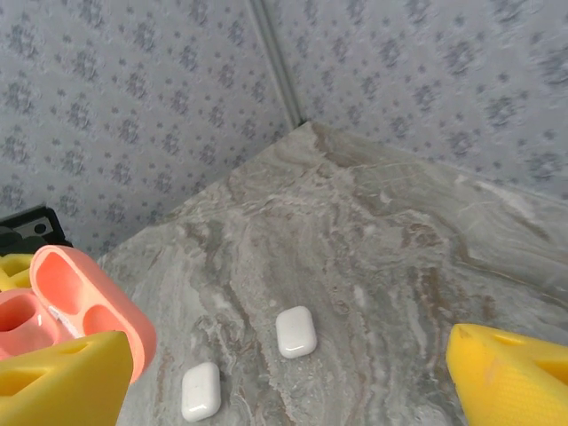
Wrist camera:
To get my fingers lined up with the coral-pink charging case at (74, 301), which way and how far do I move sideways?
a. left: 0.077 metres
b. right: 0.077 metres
a
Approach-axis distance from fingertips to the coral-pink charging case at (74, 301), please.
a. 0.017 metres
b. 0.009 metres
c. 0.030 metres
c
